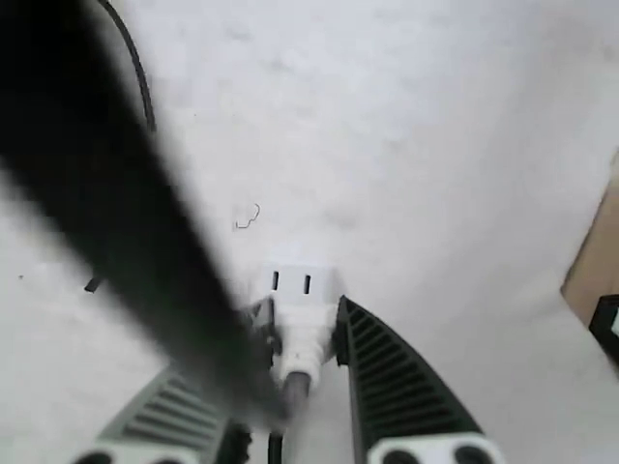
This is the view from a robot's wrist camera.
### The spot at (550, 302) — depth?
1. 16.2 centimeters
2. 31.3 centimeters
1

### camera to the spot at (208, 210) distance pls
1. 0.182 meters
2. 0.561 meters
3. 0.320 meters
1

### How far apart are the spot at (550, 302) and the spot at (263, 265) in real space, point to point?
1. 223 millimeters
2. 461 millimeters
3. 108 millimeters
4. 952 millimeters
3

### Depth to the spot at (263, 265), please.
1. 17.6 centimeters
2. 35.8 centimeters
1

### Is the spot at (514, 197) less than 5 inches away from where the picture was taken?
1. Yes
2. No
2

